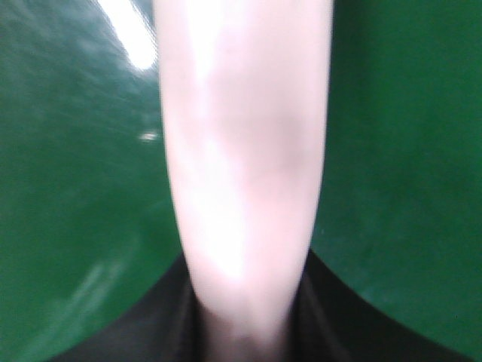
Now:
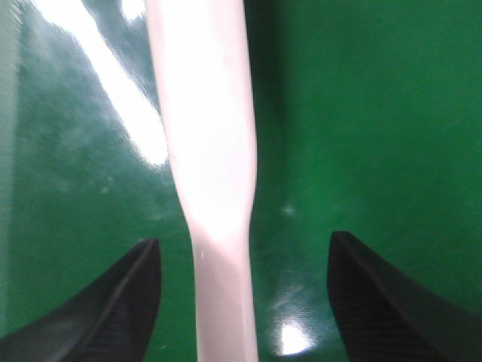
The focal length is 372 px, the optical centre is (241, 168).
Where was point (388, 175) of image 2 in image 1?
[451, 263]
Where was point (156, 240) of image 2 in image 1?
on the gripper
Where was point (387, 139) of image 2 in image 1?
[459, 223]
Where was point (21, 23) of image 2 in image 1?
out of view
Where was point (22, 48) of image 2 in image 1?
out of view
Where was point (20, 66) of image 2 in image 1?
out of view
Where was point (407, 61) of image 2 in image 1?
out of view
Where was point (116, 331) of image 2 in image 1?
on the gripper
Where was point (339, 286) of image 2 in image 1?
on the gripper
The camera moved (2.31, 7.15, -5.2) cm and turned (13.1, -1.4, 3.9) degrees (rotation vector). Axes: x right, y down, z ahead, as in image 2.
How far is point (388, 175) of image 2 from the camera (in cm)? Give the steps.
Same point in image 1: (451, 263)
Lens distortion: small
Corrected for the turn = (451, 263) rotated by (-13.1, 1.4, -3.9) degrees = (492, 346)
Parallax in y = 346 - 175 = 171 px
Pixels from centre = 346 - 168 = 178 px
Depth = (focal length * move down - pixels from centre * move ahead) / parallax = (372 * 7.15 - 178 * (-5.2)) / 171 = (2659.8 - (-925.6)) / 171 = 3585.4 / 171 = 21.0 cm
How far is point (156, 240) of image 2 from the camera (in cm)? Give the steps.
Same point in image 1: it moves with the camera, so can't triangulate
Estimated depth ≈ 11.3 cm
